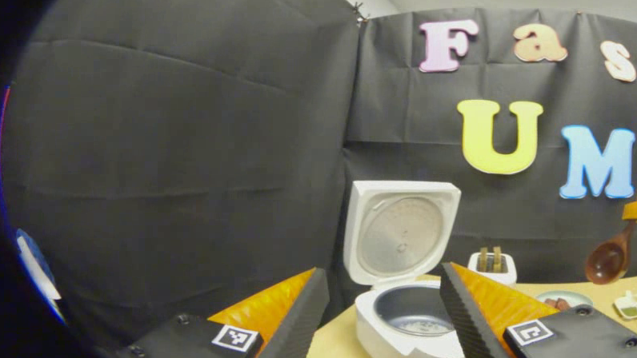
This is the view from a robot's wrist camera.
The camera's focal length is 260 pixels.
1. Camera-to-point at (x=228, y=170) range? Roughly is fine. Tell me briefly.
About 72 cm from the camera.
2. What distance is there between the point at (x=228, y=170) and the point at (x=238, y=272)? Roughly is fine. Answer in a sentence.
It comes to 36 cm.
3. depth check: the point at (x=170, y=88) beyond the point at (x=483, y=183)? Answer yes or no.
no
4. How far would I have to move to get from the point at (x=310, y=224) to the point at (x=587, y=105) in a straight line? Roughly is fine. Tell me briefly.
Just about 134 cm.
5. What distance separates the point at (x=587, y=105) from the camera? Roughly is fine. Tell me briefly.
Depth: 57 cm.
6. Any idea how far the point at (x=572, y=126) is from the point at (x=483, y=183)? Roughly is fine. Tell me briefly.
~50 cm
